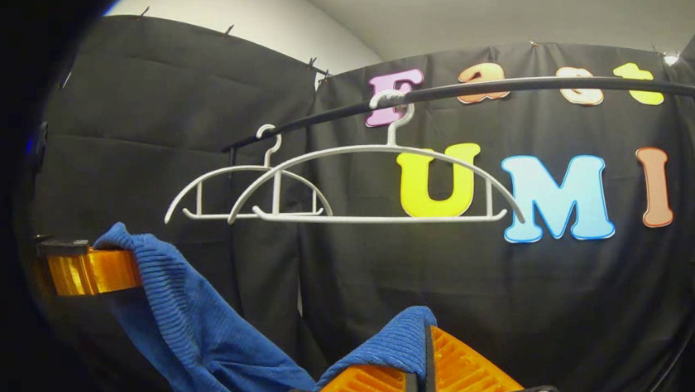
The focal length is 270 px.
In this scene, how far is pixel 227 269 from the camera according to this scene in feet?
2.642

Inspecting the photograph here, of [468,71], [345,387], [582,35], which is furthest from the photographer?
[582,35]

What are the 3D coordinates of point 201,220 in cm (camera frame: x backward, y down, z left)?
(-77.3, 8.1, 48.8)

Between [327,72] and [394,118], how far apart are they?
0.687 metres

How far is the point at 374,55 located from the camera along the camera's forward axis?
8.692 feet

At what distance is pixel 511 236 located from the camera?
0.652m

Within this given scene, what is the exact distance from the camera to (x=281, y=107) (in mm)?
1173

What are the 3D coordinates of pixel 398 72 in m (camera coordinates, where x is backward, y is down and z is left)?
(-1.108, -0.656, -0.200)

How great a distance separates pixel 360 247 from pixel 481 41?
2.589 metres

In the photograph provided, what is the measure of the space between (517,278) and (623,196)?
1.470 ft

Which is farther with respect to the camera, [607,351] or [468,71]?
[468,71]

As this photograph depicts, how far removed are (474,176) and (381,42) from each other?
2.429 meters

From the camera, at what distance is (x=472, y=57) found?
3.043ft

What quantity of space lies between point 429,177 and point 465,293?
460mm

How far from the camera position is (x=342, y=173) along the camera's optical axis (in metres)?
1.091

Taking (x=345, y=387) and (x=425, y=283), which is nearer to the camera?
(x=345, y=387)

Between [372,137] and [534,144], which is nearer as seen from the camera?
[534,144]

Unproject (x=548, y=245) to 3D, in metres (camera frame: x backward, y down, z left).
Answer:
(-0.578, 0.160, -0.558)

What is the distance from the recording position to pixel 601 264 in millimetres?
462

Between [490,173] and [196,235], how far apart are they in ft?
3.176

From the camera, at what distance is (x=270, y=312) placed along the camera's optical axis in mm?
902

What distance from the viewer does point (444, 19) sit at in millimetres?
1864

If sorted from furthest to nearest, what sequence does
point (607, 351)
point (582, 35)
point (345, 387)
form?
point (582, 35) > point (607, 351) > point (345, 387)
